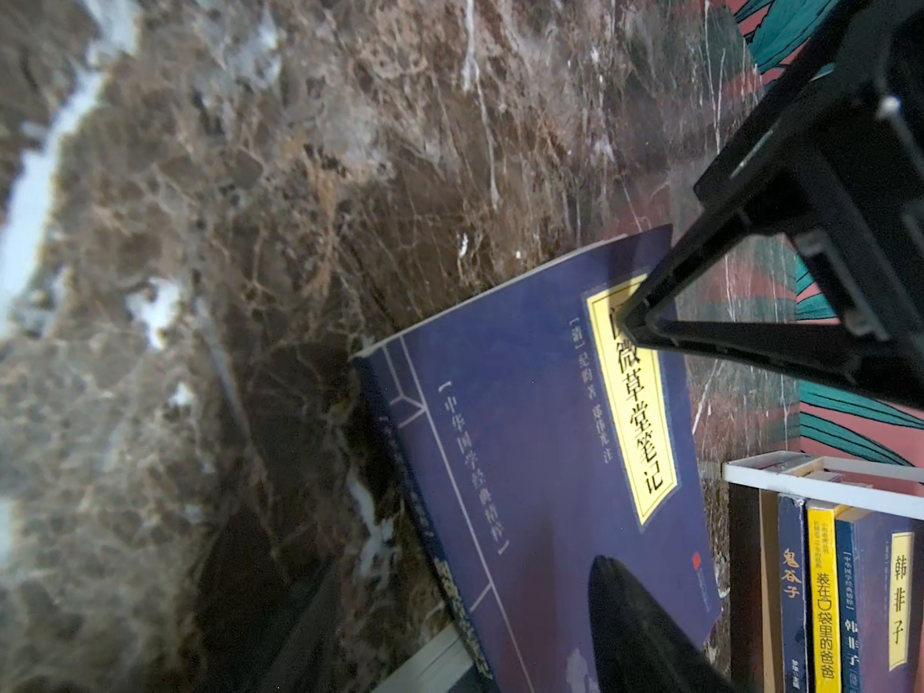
- Is the yellow book at column 822, row 511 or the navy book at column 533, row 420 nearer my end effector?
- The navy book is nearest.
